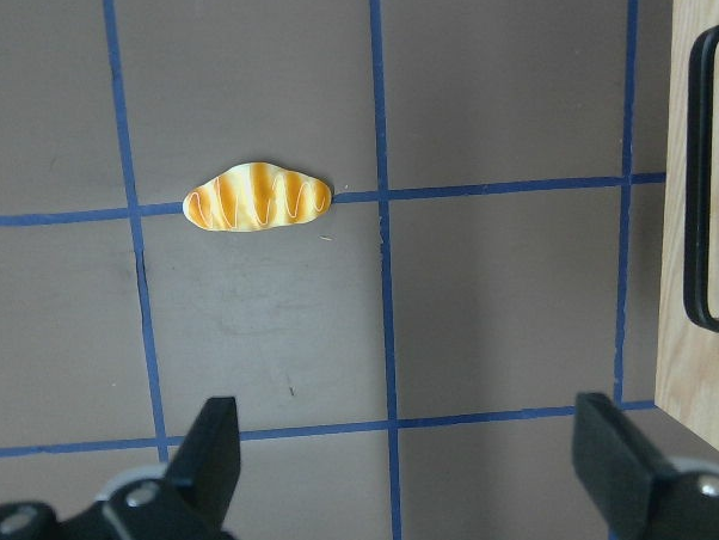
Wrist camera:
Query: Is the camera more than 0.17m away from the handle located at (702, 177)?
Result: yes
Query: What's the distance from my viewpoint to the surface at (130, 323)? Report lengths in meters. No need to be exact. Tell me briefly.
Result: In this image, the depth of the surface at (130, 323) is roughly 0.56m.
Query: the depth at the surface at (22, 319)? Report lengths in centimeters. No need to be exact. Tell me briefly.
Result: The distance between the lens and the surface at (22, 319) is 56cm.
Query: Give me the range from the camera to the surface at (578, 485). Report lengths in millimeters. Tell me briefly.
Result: From the viewpoint of this photo, the surface at (578, 485) is 610mm away.
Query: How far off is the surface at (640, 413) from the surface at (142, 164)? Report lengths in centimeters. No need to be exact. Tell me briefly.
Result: The surface at (142, 164) and the surface at (640, 413) are 57cm apart.
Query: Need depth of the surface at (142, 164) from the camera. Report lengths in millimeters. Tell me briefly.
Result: The camera sees the surface at (142, 164) at a depth of 532mm.
